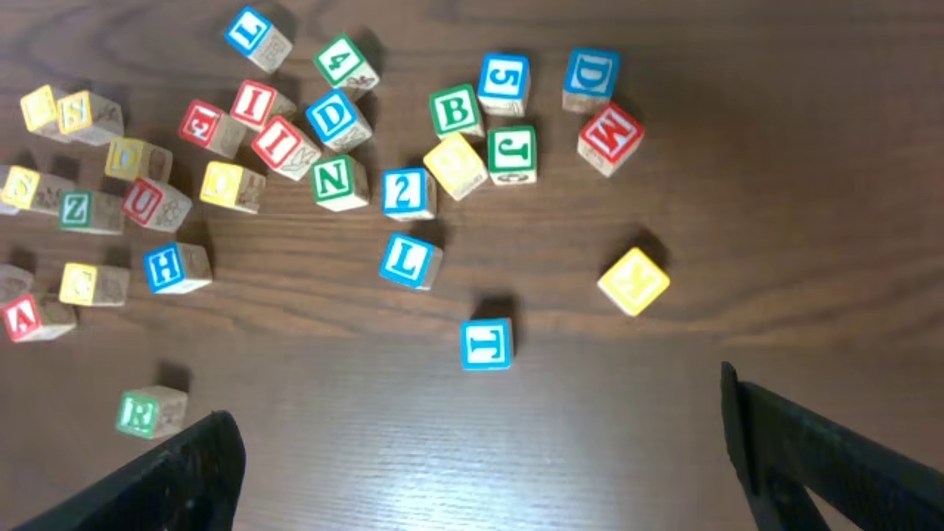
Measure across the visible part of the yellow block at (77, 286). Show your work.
True size ≈ 3.0 cm
Edge pixels: (75, 304), (80, 265)
Apparent size = sqrt((80 - 75)^2 + (304 - 265)^2) = 39 px
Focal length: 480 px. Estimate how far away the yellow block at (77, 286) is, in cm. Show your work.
Depth = focal length * true size / apparent size = 480 * 3.0 / 39 = 36.9 cm
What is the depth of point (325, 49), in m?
0.341
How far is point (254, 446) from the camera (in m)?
0.357
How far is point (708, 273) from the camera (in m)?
0.310
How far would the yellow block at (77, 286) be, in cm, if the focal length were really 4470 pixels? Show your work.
Depth = focal length * true size / apparent size = 4470 * 3.0 / 39 = 343.8 cm
